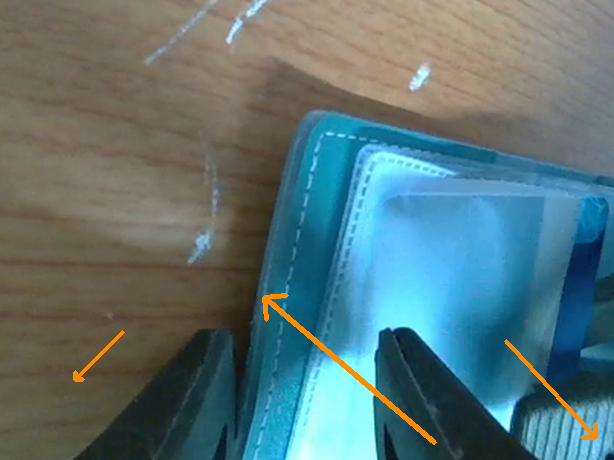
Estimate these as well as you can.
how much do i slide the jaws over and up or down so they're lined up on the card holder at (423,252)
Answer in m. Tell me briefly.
Shift it 0.021 meters right and 0.010 meters up.
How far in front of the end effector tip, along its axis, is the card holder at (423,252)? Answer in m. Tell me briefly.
0.017 meters forward.
